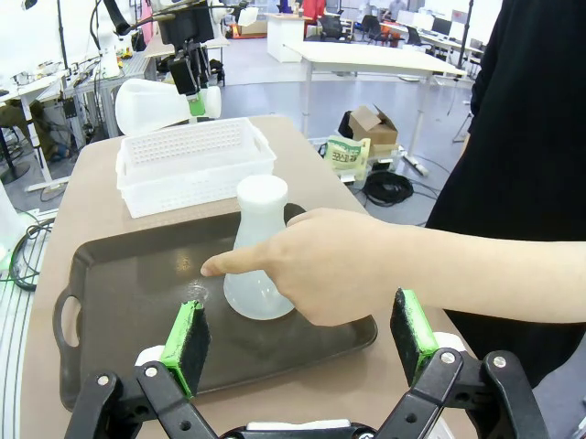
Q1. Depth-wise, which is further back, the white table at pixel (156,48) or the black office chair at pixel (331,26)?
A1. the black office chair

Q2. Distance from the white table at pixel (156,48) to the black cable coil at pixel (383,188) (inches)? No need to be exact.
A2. 74 inches

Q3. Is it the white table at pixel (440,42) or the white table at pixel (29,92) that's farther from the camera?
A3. the white table at pixel (440,42)

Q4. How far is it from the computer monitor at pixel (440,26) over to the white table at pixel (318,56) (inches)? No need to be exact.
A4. 188 inches

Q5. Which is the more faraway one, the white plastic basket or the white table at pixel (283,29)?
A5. the white table

